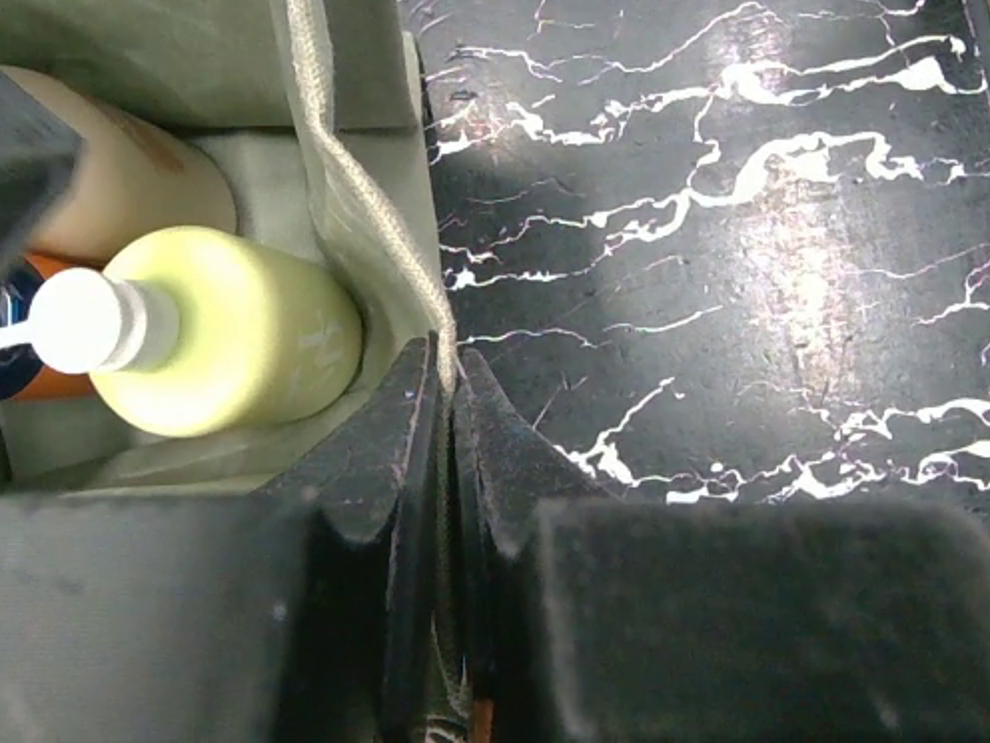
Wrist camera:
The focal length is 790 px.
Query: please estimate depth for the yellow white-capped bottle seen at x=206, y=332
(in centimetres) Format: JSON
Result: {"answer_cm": 26.3}
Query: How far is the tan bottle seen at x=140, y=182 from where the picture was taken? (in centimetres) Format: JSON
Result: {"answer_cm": 31.6}
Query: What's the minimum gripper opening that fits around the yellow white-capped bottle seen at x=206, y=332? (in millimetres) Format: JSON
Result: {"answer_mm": 73}
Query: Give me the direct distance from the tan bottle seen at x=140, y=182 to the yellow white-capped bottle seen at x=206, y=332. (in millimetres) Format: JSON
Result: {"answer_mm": 88}
